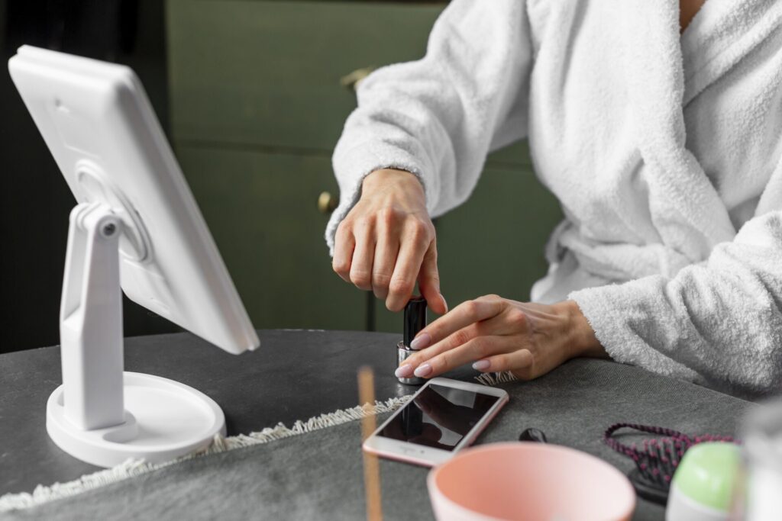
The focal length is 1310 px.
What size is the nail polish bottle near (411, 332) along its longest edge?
approx. 8.3 centimeters
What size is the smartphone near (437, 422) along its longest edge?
approx. 12.9 centimeters
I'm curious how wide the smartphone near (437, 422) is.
approx. 6.4 centimeters
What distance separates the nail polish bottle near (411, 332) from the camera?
approx. 124.6 centimeters
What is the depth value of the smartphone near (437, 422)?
approx. 112.5 centimeters
